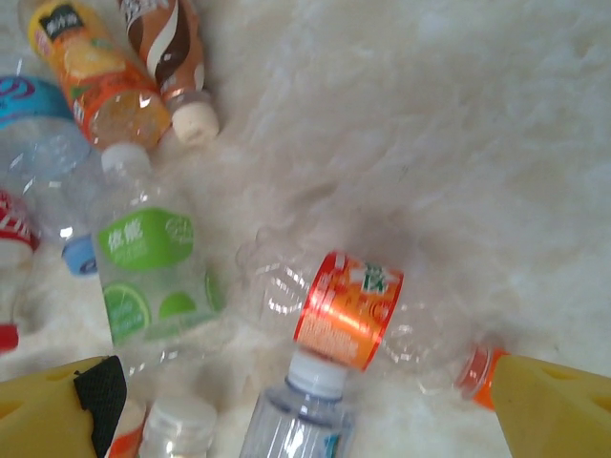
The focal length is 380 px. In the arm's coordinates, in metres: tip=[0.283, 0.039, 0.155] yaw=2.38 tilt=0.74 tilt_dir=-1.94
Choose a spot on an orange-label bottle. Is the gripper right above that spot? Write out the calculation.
Orange-label bottle: pixel (350, 302)
Going straight down, the gripper lands at: (371, 347)
Error right in the image ≈ -0.008 m
Error up in the image ≈ 0.021 m
Image right, in the arm's axes = (cos(yaw), sin(yaw)) = (cos(2.38), sin(2.38)) = (-0.724, 0.690)
Image up, in the arm's axes = (-sin(yaw), cos(yaw)) = (-0.690, -0.724)
Move = error right · image right + error up · image up = -0.008 · (-0.724, 0.690) + 0.021 · (-0.690, -0.724) = (-0.009, -0.021) m
Goal = tip + move = (0.283, 0.039) + (-0.009, -0.021) = (0.274, 0.018) m
Distance to move = √((-0.009)² + (-0.021)²) = 0.023 m
Lined up (within 0.02 m)? 0.023 ≥ 0.02, so no
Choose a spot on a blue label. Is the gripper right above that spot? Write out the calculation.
Blue label: pixel (26, 97)
Going straight down, the gripper lands at: (371, 347)
Error right in the image ≈ -0.248 m
Error up in the image ≈ 0.176 m
Image right, in the arm's axes = (cos(yaw), sin(yaw)) = (cos(2.38), sin(2.38)) = (-0.724, 0.690)
Image up, in the arm's axes = (-sin(yaw), cos(yaw)) = (-0.690, -0.724)
Move = error right · image right + error up · image up = -0.248 · (-0.724, 0.690) + 0.176 · (-0.690, -0.724) = (0.058, -0.299) m
Goal = tip + move = (0.283, 0.039) + (0.058, -0.299) = (0.341, -0.260) m
Distance to move = √(0.058² + (-0.299)²) = 0.305 m
Lined up (within 0.02 m)? 0.305 ≥ 0.02, so no
